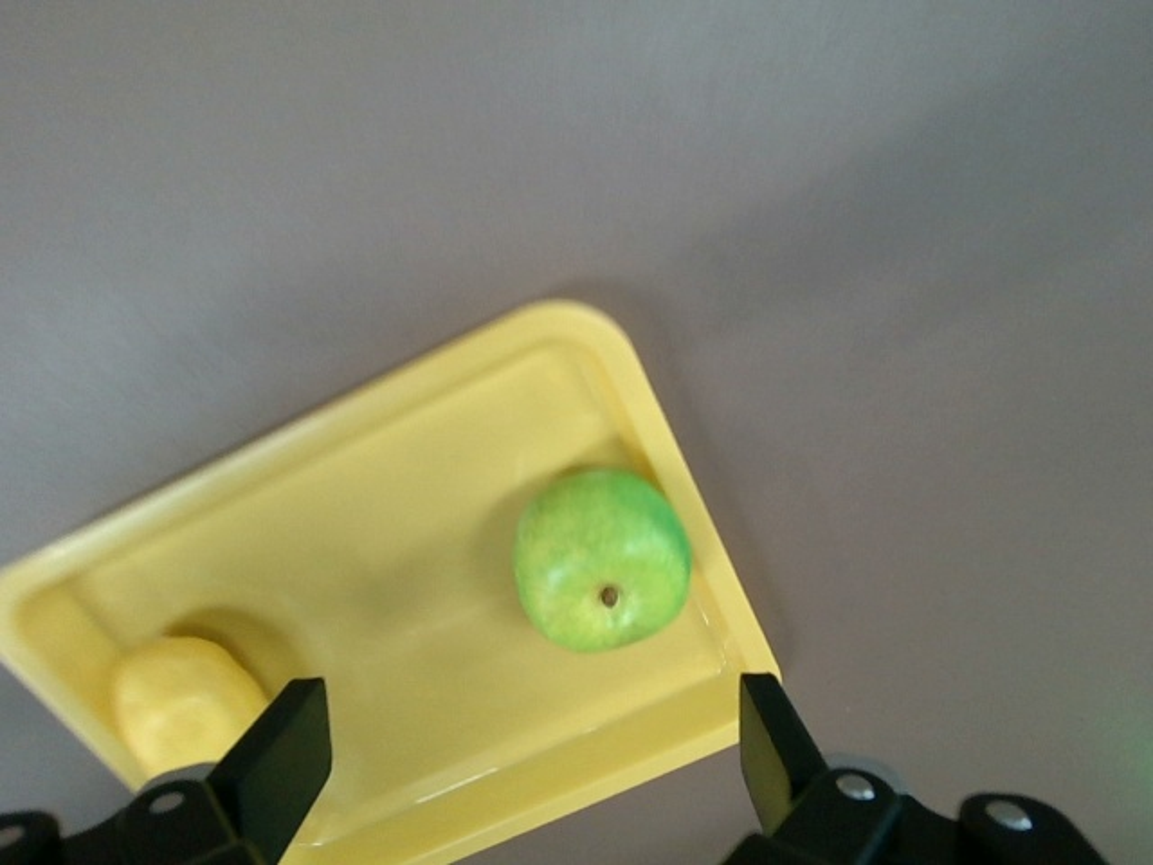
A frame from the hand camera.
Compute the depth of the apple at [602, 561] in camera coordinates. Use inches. 12.1in, roughly.
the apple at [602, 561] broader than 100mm no
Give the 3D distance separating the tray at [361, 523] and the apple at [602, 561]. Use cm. Roughly 12.7cm in a straight line.
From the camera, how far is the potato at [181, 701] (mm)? About 324mm.
